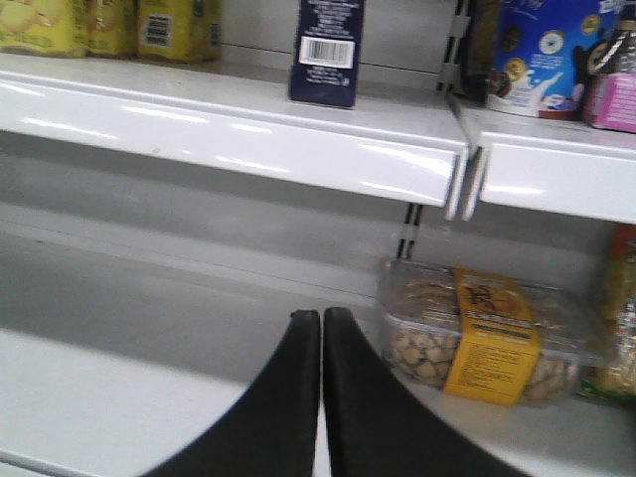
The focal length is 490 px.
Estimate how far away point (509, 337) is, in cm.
46.4
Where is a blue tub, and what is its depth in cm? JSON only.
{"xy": [542, 55], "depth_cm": 33.7}
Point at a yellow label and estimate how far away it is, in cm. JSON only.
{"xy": [487, 333], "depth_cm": 46.7}
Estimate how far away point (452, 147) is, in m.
0.243
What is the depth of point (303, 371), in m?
0.086
